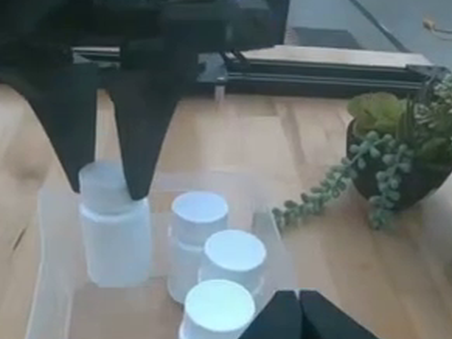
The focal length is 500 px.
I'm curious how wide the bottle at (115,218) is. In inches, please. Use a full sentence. Width-wise, the bottle at (115,218) comes in at 1.5 in.
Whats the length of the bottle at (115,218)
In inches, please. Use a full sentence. The estimated length of the bottle at (115,218) is 3.0 in.
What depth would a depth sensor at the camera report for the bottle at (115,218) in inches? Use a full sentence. The range from the camera to the bottle at (115,218) is 10.9 in.
